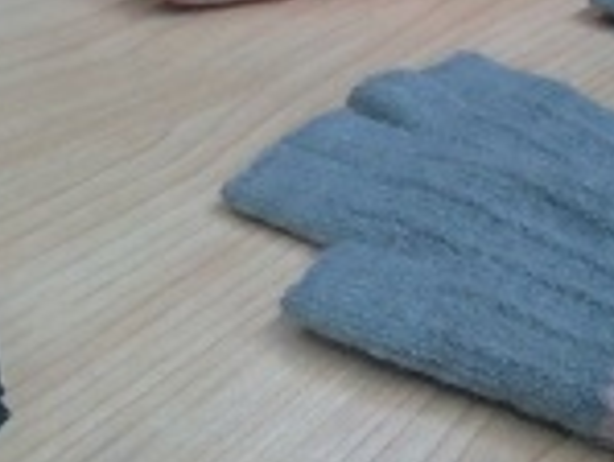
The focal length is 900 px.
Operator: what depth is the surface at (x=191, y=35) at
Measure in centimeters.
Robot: It's roughly 30.1 centimeters from the lens.
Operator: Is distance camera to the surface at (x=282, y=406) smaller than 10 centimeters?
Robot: No
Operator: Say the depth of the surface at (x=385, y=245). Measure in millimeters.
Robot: I'd estimate 197 millimeters.
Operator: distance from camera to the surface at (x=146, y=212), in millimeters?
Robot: Somewhere near 222 millimeters.
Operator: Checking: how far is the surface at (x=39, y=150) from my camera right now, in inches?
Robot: I'd say 9.6 inches.
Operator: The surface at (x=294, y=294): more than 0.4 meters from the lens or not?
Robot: No
